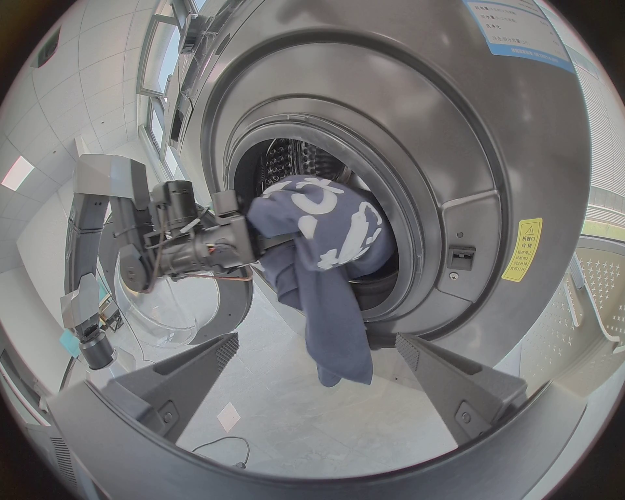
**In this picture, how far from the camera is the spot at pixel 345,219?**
123 mm

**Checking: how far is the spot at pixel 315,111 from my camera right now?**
113 mm

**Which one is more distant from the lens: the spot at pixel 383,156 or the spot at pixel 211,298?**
the spot at pixel 211,298

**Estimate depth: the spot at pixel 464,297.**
124 mm

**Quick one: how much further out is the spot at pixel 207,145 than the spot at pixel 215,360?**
154 mm

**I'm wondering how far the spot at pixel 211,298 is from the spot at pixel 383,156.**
444 mm

